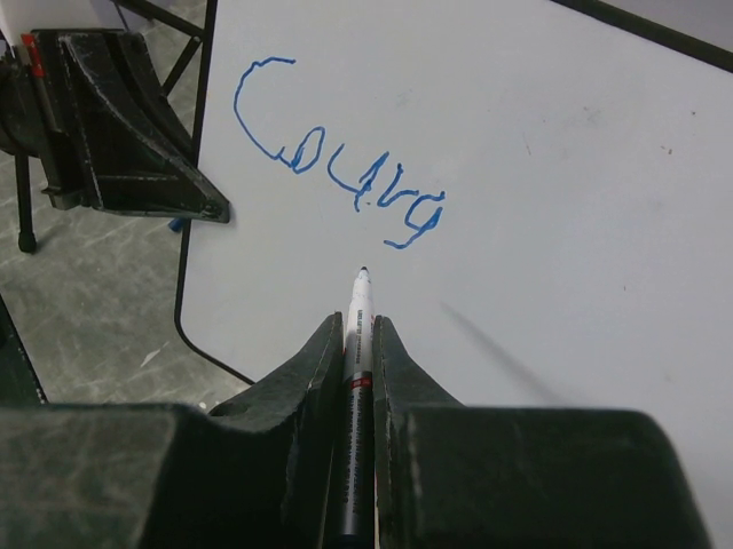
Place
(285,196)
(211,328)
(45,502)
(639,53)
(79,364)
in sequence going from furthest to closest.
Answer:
(79,364) → (211,328) → (285,196) → (639,53) → (45,502)

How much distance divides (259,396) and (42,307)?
0.584 m

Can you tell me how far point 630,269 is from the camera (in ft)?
0.719

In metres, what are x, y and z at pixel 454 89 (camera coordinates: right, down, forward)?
(0.037, -0.086, 0.212)

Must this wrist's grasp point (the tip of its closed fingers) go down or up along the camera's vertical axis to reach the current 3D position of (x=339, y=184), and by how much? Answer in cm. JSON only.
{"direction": "up", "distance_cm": 6.7}

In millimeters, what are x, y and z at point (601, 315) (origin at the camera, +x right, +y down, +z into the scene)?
(117, 22, 233)

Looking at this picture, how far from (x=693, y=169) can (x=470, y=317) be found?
126mm

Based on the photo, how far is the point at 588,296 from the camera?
231 millimetres

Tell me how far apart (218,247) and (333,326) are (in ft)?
0.618

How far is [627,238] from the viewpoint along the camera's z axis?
0.214 metres

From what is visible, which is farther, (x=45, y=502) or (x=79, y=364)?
(x=79, y=364)

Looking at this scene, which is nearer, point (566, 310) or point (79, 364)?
point (566, 310)

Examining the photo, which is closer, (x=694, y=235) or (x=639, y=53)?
(x=639, y=53)

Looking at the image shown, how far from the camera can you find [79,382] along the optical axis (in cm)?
47.7

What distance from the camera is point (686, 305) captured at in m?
0.219

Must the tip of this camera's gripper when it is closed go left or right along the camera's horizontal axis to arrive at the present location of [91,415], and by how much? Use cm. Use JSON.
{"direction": "left", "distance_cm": 1.7}

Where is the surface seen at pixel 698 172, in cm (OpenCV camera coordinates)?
(14.1, -4.4, 19.5)

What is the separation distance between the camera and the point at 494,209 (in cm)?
22.7

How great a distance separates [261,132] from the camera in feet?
0.823

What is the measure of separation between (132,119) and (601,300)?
27.5 cm

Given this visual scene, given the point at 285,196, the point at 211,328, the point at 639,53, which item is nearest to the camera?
the point at 639,53

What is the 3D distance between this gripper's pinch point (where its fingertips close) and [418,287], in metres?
0.112

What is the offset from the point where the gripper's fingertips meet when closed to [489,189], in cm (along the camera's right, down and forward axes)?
(6.2, -6.0, 7.4)

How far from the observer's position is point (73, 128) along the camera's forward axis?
0.251 meters

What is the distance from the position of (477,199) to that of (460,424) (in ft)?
0.669

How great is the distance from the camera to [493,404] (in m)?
0.270

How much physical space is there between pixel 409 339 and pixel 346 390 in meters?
0.159
